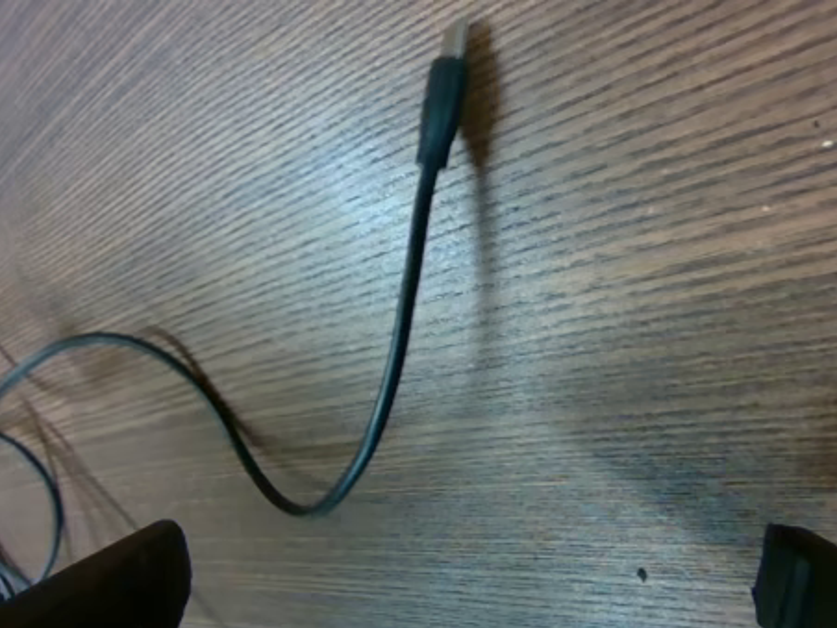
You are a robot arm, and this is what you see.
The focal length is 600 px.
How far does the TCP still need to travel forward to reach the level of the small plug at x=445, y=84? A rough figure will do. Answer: I'd say 6 cm.
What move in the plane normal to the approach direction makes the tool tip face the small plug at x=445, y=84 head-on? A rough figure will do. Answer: I'd say 1 cm to the left and 7 cm up.
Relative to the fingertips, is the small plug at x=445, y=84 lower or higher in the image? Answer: In the image, the small plug at x=445, y=84 appears higher than the fingertips.
